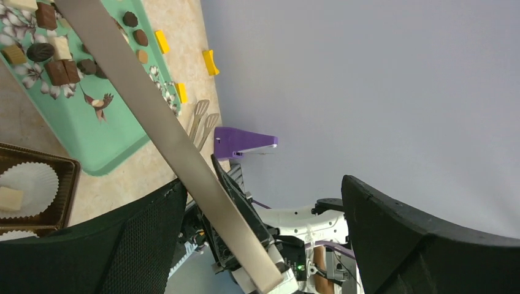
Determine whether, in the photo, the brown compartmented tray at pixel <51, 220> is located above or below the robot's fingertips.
below
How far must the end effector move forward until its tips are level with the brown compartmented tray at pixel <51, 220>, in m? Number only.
0.081
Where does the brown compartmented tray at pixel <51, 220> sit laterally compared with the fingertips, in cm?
30.7 to the left
